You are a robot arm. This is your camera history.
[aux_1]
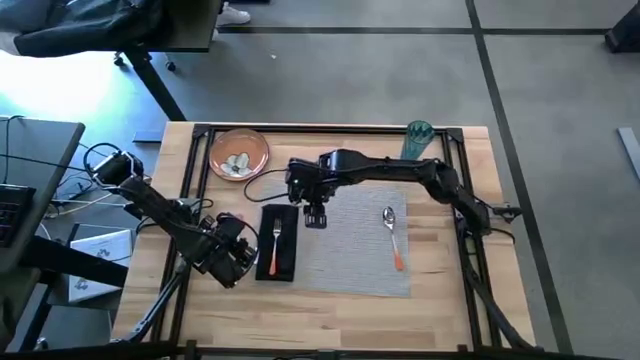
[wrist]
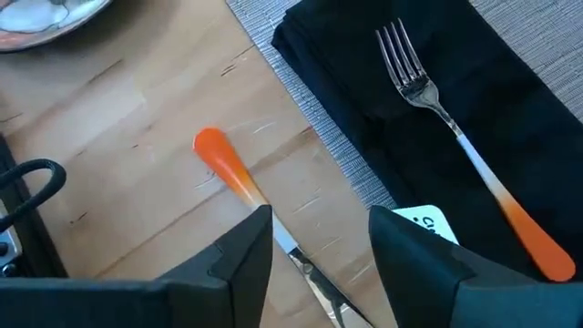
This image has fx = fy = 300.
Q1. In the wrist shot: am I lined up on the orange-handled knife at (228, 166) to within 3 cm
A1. no

